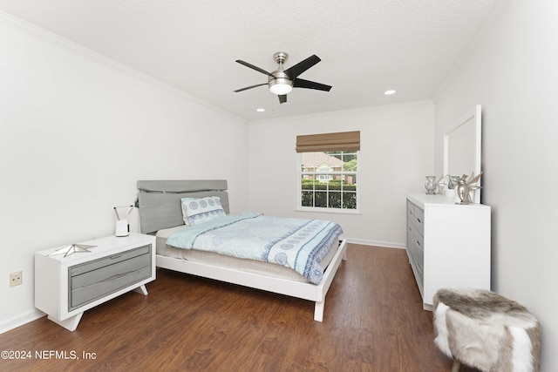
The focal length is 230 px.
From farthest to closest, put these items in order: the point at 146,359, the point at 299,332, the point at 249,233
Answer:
the point at 249,233, the point at 299,332, the point at 146,359

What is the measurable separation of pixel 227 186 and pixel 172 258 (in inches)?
83.3

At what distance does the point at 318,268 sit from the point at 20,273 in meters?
2.55

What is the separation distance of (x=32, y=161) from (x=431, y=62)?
4.10 metres

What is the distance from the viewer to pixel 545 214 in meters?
1.31

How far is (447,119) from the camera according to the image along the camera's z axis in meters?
3.10

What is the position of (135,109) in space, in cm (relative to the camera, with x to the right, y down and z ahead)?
(-180, -96, 292)

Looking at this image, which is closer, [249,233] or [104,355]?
[104,355]

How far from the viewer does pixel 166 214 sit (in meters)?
3.20

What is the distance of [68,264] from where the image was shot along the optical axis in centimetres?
183

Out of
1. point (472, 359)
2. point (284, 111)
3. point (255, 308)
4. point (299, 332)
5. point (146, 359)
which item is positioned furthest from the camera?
point (284, 111)

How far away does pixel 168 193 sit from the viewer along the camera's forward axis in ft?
10.8

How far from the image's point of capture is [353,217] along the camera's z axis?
446 centimetres

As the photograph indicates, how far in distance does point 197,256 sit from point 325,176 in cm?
305

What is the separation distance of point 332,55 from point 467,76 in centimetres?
141

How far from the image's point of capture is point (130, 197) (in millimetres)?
2861

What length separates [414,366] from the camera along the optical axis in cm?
154

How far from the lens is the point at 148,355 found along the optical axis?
1.63 metres

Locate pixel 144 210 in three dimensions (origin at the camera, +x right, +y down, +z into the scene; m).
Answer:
(-1.70, 0.31, 2.94)

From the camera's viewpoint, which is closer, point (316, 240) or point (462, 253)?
point (462, 253)

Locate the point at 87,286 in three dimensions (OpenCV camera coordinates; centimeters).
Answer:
(-160, 84, 195)

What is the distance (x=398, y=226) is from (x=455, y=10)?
126 inches

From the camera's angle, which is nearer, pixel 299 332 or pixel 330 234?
pixel 299 332
